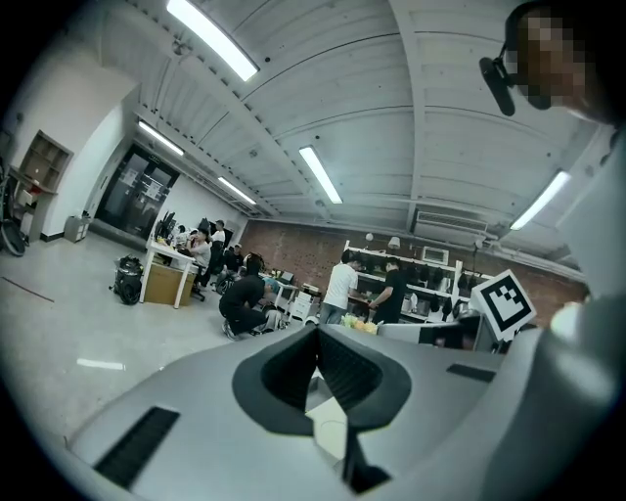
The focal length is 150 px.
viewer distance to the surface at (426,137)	1.17 meters
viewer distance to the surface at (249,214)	4.87 meters
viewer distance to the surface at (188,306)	1.75 meters
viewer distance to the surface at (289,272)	4.01 meters
